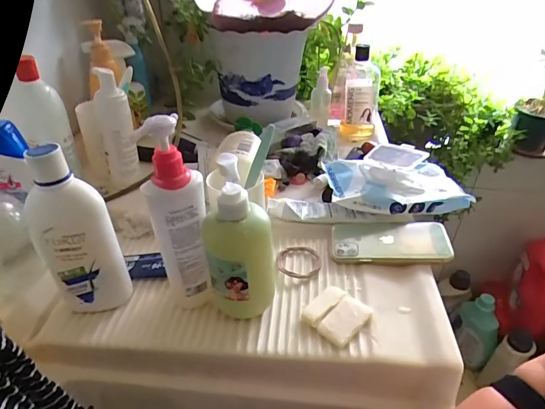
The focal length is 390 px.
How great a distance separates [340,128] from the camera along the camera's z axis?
84.1 cm

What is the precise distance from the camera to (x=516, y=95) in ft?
4.300

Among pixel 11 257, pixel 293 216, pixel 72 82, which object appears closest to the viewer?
pixel 11 257

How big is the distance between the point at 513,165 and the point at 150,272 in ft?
3.970

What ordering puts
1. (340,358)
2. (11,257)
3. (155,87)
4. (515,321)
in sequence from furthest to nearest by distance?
(515,321), (155,87), (11,257), (340,358)

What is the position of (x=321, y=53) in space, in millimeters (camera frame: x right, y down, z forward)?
(118, -358, 927)

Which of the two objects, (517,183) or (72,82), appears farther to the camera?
(517,183)

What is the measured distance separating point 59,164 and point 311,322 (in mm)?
299

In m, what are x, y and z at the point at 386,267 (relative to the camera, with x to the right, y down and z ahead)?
(0.144, 0.080, 0.492)

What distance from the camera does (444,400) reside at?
39.0cm

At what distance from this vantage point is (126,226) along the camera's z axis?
0.570m

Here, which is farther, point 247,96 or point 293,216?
point 247,96

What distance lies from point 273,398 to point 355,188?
30.6 centimetres

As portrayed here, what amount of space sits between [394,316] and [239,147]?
12.96 inches

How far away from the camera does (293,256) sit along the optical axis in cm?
52.0

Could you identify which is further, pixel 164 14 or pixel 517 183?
pixel 517 183

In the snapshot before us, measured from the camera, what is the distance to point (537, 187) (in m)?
1.327

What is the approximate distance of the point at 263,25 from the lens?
729mm

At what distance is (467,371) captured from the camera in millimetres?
1446

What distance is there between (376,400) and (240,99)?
0.601 metres

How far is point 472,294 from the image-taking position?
148.8cm

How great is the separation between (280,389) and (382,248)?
0.214 metres

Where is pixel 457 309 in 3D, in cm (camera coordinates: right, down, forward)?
(71.4, 40.2, 149.9)
